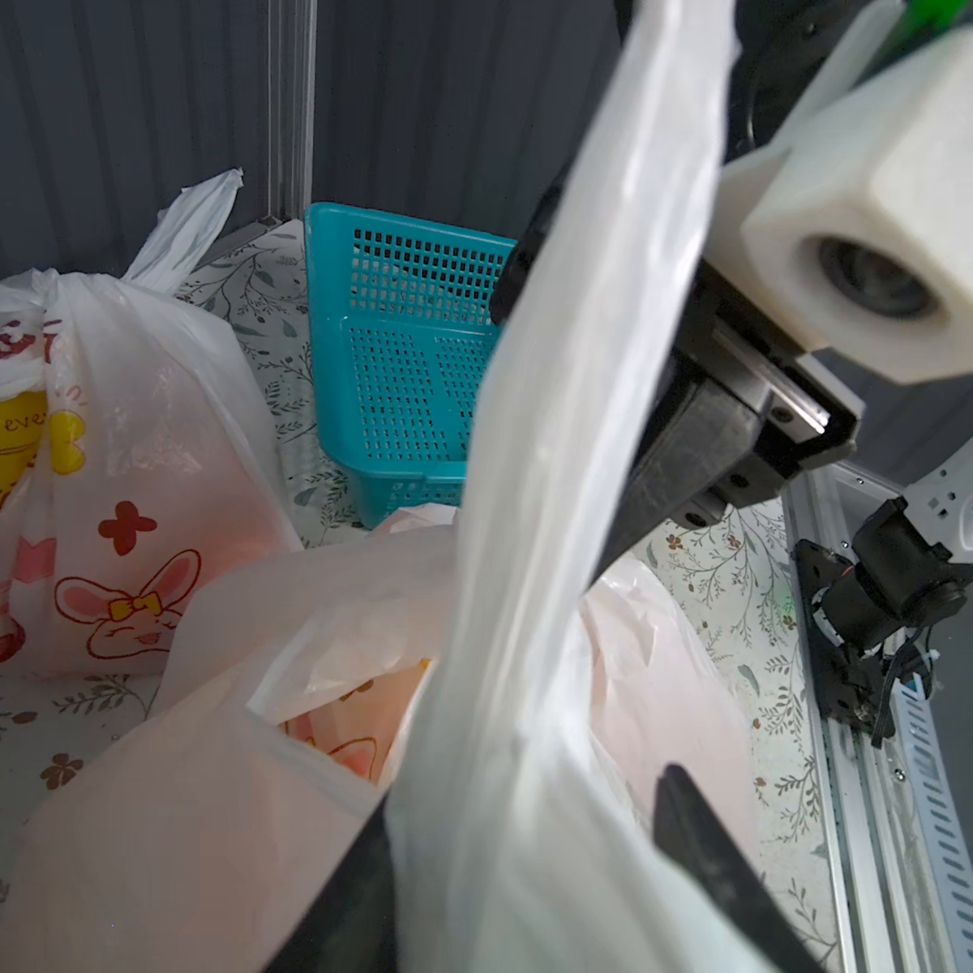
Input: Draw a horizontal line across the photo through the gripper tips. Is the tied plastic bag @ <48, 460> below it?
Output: no
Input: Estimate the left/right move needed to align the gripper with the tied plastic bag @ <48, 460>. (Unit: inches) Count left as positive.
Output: +9.0
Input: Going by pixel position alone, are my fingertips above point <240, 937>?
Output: yes
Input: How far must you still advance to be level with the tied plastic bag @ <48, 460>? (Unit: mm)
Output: 171
